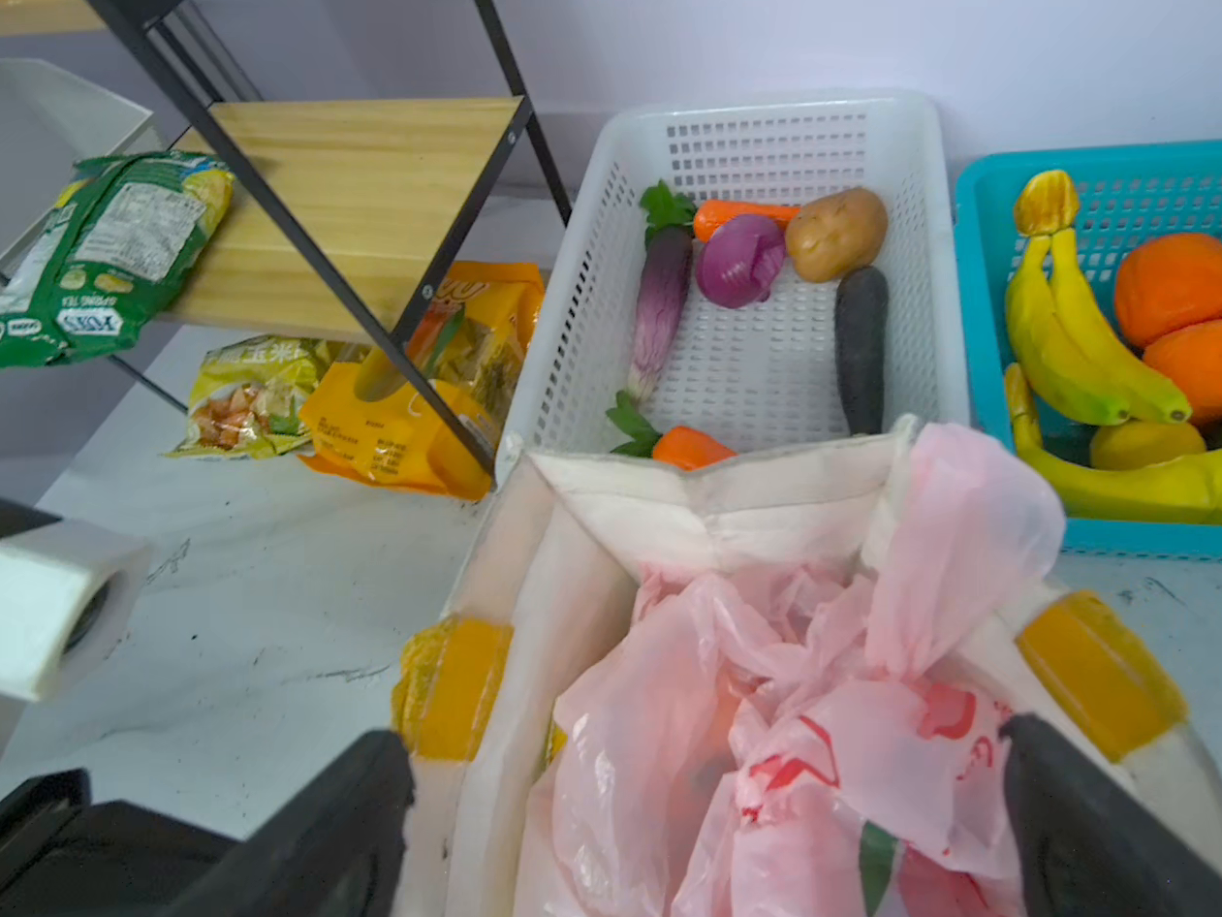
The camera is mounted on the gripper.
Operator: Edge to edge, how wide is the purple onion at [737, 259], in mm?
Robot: 62 mm wide.
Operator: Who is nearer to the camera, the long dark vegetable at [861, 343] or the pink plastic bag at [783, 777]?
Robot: Going with the pink plastic bag.
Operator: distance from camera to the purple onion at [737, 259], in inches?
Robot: The depth is 19 in.
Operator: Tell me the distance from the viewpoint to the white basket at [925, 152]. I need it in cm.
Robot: Roughly 46 cm.
